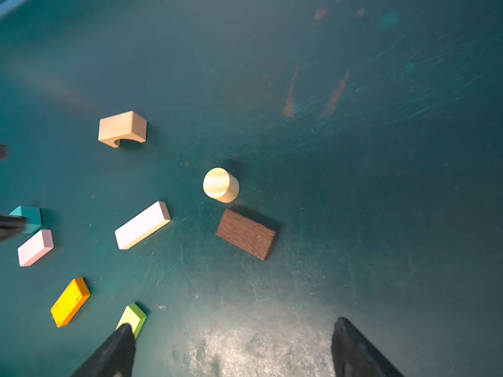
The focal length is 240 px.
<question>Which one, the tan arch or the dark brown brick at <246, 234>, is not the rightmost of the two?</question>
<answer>the tan arch</answer>
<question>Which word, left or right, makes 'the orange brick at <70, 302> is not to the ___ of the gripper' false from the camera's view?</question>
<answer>left</answer>
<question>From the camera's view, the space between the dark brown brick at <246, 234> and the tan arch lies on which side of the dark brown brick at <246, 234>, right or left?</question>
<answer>left</answer>
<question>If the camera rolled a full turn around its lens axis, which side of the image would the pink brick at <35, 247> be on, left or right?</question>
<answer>left</answer>
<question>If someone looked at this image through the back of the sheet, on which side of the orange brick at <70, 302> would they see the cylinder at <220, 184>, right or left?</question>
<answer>left</answer>
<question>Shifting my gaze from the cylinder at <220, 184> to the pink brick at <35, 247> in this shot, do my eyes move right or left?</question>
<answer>left</answer>
